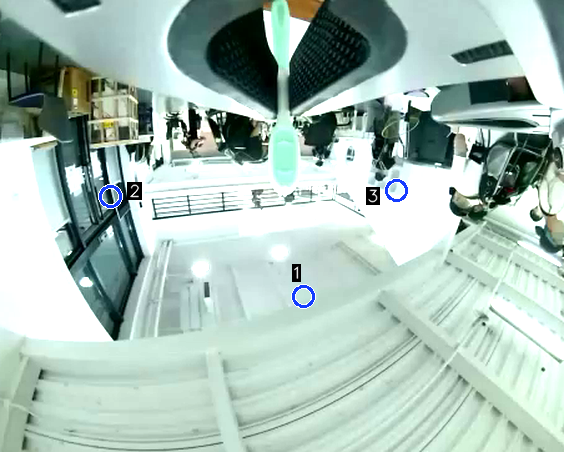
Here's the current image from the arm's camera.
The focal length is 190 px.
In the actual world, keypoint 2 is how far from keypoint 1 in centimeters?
about 577 cm
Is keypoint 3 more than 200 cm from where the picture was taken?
yes
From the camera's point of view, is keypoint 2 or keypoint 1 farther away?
keypoint 1
